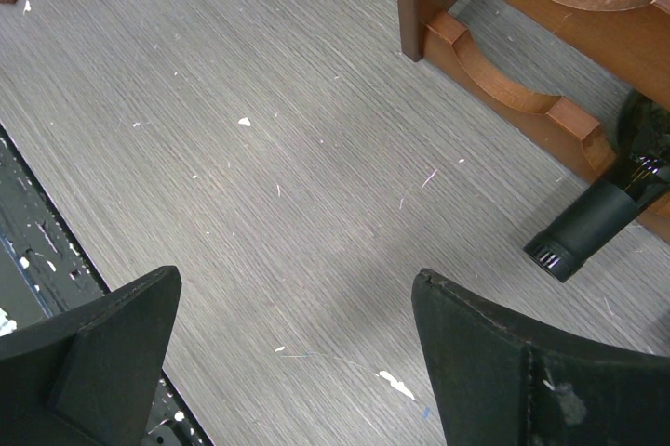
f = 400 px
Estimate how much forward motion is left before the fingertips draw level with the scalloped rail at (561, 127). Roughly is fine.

4in

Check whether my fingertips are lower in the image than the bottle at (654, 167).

Yes

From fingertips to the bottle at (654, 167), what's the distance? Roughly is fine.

8in

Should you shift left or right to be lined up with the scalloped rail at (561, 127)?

Right

